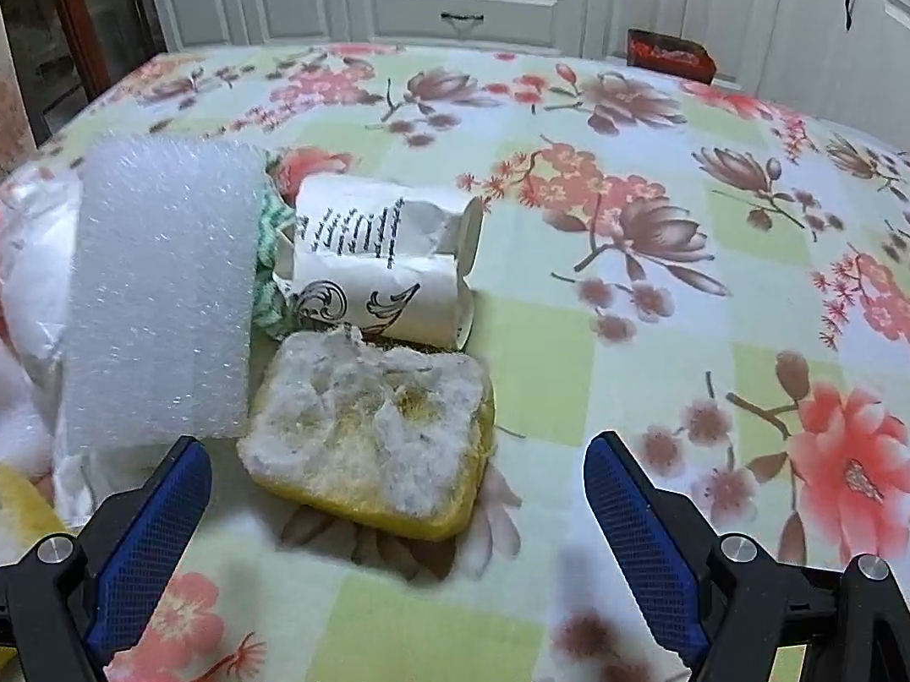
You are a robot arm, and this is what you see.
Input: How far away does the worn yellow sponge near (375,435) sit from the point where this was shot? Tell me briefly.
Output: The range from the camera to the worn yellow sponge near (375,435) is 13.1 cm.
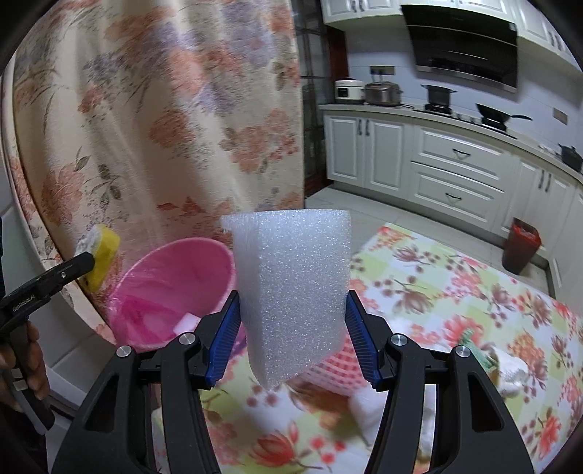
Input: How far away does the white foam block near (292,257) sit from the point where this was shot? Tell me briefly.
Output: The range from the camera to the white foam block near (292,257) is 9.4 cm.
